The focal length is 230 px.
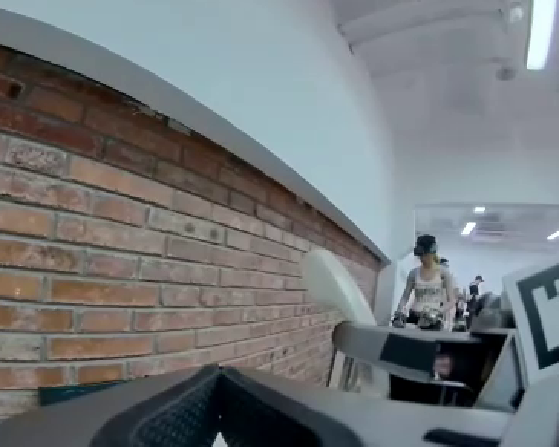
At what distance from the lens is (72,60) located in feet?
0.856

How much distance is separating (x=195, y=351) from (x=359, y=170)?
4.139 feet

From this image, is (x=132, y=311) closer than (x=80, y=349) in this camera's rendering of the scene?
No

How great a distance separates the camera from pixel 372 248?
187.4 centimetres

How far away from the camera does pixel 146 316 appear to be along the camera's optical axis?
43.1 centimetres

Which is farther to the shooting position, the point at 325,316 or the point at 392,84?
the point at 392,84

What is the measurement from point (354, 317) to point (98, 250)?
17.56 inches

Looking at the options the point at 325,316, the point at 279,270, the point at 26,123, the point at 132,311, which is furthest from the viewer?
the point at 325,316

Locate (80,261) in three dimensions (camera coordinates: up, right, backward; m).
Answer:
(-0.063, -0.367, -0.324)

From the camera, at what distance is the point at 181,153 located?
53.8 centimetres

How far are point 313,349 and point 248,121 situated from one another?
3.785 feet

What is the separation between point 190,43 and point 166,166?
0.917 ft

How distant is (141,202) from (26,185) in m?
0.233

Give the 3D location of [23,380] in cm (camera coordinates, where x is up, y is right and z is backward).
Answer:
(-27.8, -44.2, -19.2)

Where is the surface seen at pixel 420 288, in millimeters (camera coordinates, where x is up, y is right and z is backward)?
(-560, 1326, -2038)

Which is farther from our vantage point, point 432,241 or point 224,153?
point 432,241

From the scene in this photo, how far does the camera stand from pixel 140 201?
44.0cm

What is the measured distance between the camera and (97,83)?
35.8 cm

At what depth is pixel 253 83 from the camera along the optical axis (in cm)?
57.3

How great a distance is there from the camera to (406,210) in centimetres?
286.4

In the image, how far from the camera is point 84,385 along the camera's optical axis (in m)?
0.289

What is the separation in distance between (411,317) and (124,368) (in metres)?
2.348

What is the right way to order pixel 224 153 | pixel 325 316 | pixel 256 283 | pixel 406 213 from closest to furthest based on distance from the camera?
pixel 224 153
pixel 256 283
pixel 325 316
pixel 406 213
